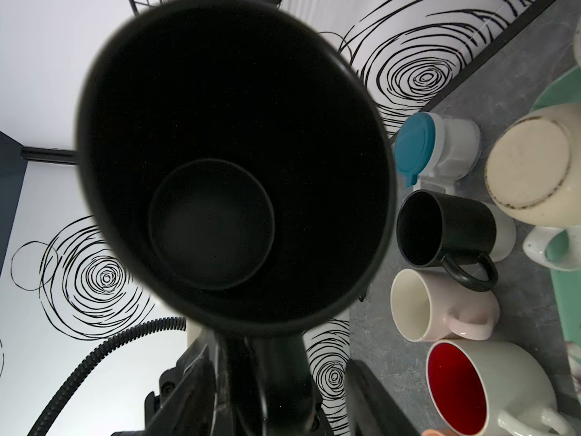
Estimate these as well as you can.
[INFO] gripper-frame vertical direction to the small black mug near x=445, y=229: down
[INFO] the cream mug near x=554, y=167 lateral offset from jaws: right: 19.6 cm
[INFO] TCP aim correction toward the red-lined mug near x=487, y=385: right: 19.3 cm, down: 15.0 cm
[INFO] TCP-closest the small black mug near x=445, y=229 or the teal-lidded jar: the small black mug
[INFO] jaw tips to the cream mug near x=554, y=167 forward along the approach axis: 12.1 cm
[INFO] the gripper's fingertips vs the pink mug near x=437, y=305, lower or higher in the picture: lower
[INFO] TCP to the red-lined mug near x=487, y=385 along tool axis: 9.3 cm
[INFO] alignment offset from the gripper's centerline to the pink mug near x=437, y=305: right: 17.6 cm, down: 12.5 cm
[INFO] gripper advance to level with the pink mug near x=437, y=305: 16.1 cm
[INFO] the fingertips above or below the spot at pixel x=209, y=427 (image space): above
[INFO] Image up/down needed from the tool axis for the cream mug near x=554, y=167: up
